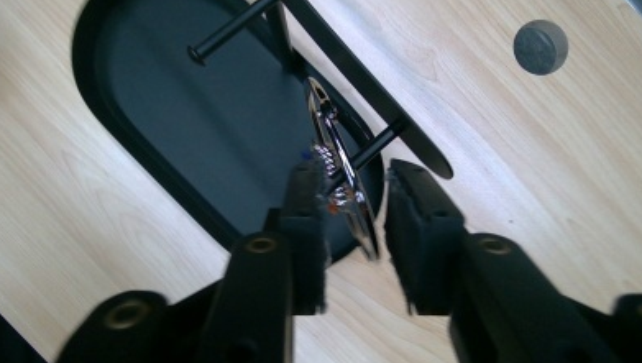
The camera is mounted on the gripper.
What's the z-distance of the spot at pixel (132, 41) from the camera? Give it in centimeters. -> ~31.5 cm.
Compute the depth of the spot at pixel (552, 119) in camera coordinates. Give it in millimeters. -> ~320 mm.
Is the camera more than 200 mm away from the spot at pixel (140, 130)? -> Yes.
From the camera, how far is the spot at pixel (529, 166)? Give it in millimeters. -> ~321 mm.
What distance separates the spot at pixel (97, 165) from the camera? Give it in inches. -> ~12.6 in.
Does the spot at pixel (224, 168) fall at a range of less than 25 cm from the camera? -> No.
